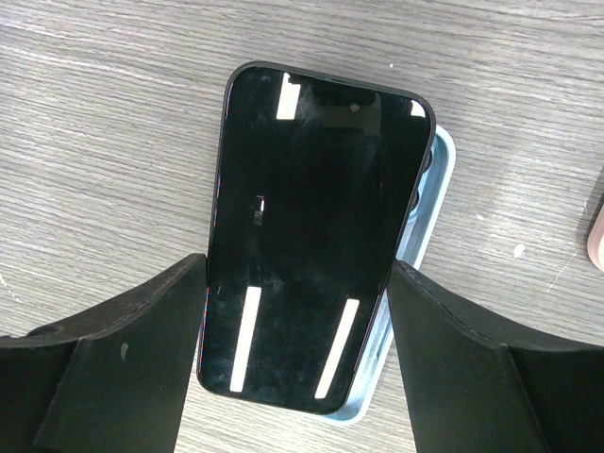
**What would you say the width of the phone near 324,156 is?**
Best guess: 2.8 inches.

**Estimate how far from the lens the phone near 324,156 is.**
The camera is 5.1 inches from the phone near 324,156.

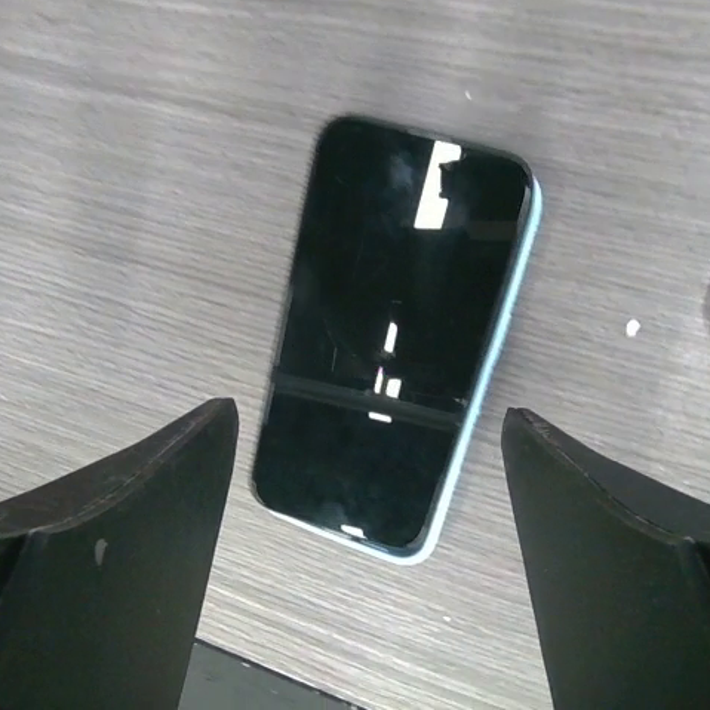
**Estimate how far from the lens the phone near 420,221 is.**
The camera is 7.6 inches from the phone near 420,221.

